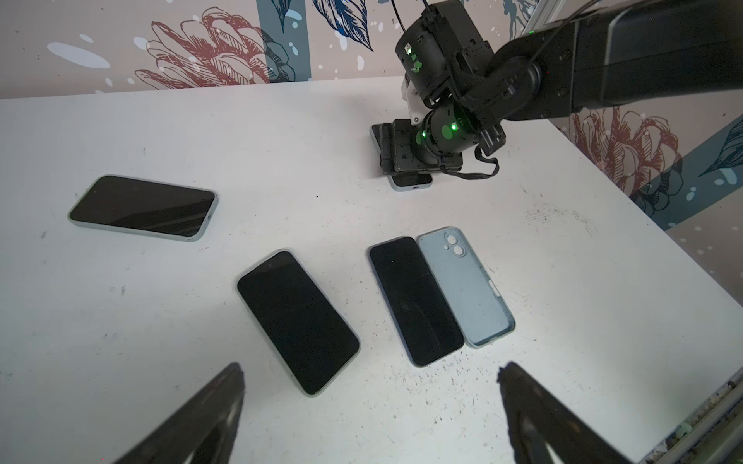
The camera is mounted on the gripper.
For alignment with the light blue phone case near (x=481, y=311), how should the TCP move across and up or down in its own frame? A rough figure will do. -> Right 14 cm, down 16 cm.
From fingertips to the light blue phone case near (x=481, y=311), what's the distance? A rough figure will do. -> Approximately 29 cm.
